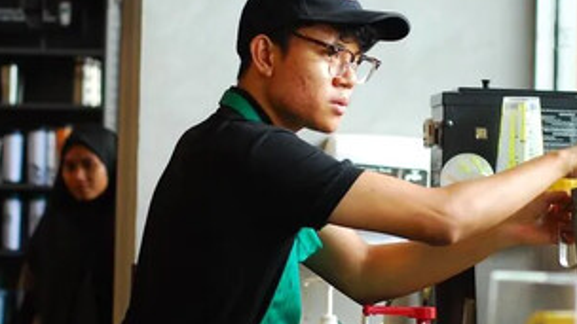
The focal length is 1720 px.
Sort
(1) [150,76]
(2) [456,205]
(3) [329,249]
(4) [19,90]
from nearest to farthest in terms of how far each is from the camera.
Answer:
1. (2) [456,205]
2. (3) [329,249]
3. (1) [150,76]
4. (4) [19,90]

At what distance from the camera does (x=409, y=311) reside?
3767 millimetres

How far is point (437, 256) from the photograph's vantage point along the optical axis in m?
3.45

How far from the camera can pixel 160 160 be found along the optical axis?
5.12 metres

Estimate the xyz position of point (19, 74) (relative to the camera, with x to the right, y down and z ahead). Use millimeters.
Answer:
(-1490, -484, 9571)

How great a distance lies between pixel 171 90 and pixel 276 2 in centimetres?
194

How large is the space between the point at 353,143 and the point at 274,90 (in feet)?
4.93

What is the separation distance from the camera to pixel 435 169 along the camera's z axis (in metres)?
4.03

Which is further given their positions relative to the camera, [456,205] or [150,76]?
[150,76]

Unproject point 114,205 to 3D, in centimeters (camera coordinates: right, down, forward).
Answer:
(-65, 16, 647)

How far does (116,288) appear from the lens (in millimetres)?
5829

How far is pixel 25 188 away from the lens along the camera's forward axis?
9308 millimetres

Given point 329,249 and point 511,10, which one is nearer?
point 329,249

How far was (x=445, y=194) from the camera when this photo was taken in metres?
3.00

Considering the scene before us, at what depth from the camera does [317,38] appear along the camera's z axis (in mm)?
3206

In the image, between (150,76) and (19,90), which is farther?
(19,90)

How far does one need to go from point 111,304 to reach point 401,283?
2866mm

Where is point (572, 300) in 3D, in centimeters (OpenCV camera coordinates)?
(32, 15, 191)

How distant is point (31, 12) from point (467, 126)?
363 centimetres

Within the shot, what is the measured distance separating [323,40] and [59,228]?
10.6 feet

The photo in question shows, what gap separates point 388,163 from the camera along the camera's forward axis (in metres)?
4.72

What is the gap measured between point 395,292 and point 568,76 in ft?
5.92

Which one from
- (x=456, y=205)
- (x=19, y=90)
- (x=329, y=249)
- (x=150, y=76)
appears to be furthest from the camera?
(x=19, y=90)
